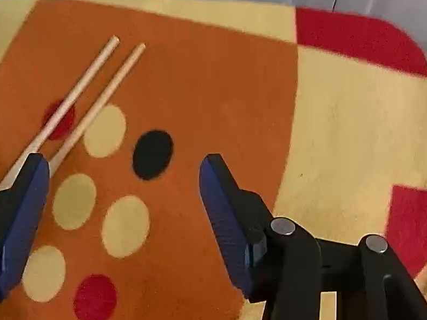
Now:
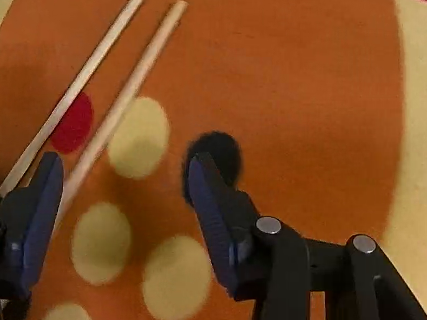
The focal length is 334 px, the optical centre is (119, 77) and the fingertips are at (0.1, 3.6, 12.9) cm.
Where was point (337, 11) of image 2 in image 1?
[252, 57]
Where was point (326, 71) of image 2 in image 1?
[238, 96]
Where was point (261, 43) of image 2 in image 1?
[195, 75]
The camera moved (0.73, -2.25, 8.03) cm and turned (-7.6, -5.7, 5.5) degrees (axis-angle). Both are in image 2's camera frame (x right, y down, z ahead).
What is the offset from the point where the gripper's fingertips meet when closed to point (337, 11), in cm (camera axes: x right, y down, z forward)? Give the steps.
Same point in image 1: (252, 57)
Lens distortion: too large to triangulate
Depth by eye ≈ 14.8 cm
Right of the camera ≈ 11.6 cm
Down from the camera ≈ -3.5 cm
Offset = (right, down, depth) - fingertips = (11.6, -3.5, 14.8) - (0.1, 3.6, 12.9) = (11.5, -7.1, 1.9) cm
Would closing now pinch that exact spot? no
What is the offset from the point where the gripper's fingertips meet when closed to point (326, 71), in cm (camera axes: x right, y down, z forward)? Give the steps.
Same point in image 1: (238, 96)
Lens distortion: too large to triangulate
Depth by eye ≈ 14.0 cm
Right of the camera ≈ 10.1 cm
Down from the camera ≈ -0.3 cm
Offset = (right, down, depth) - fingertips = (10.1, -0.3, 14.0) - (0.1, 3.6, 12.9) = (10.0, -3.9, 1.1) cm
Would closing now pinch that exact spot? no
